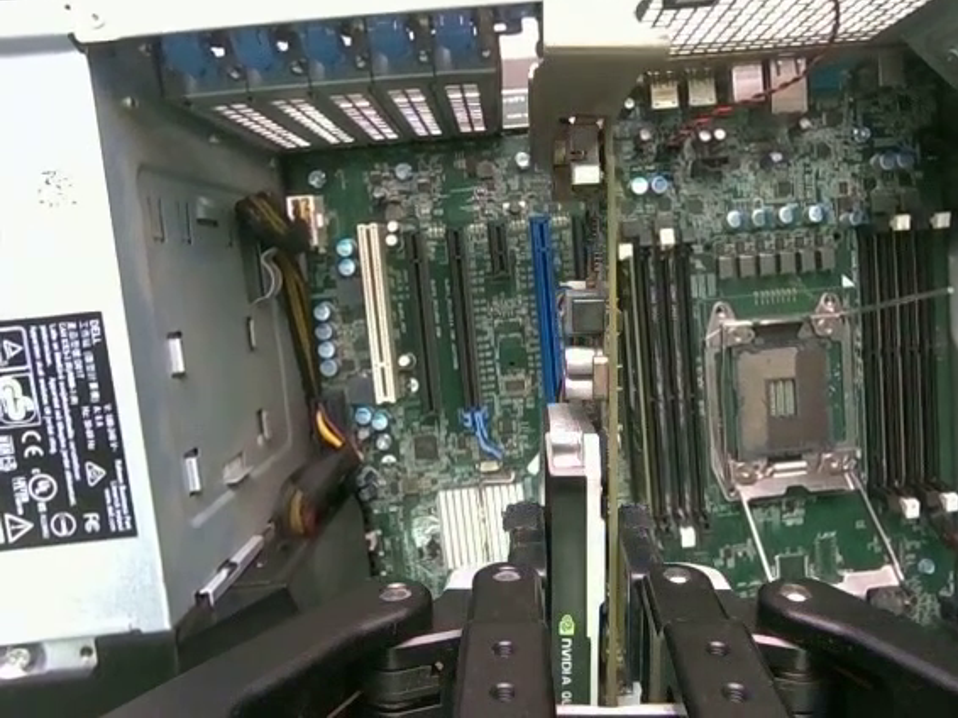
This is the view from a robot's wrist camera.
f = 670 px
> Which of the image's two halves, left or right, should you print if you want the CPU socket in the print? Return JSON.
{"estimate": "right"}
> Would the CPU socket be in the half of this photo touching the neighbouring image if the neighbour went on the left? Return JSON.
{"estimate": "no"}
